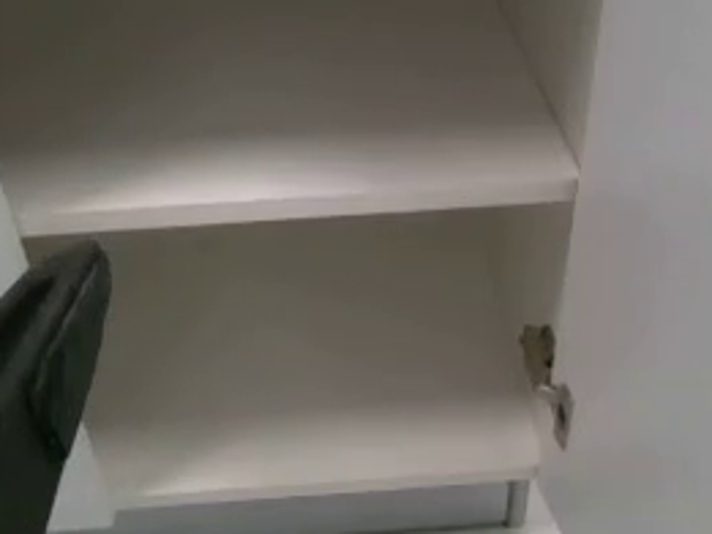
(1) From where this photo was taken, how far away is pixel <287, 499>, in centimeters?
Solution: 80.1
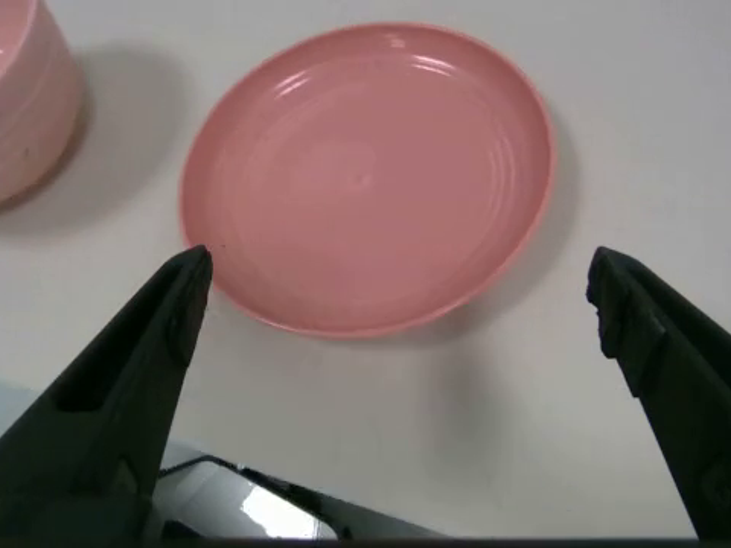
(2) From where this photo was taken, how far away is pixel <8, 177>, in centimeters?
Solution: 24.7
